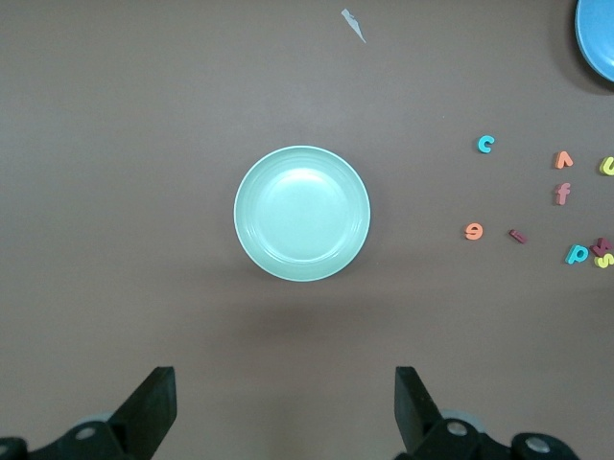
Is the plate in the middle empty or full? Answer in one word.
Empty
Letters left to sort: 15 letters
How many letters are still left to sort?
There are 15 letters left to sort.
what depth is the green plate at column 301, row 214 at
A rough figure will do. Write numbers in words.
Fifty-six centimetres.
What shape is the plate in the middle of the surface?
The plate is round.
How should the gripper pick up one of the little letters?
Close the fingers gently on its opposite edges, keeping clear of the letters nearby.
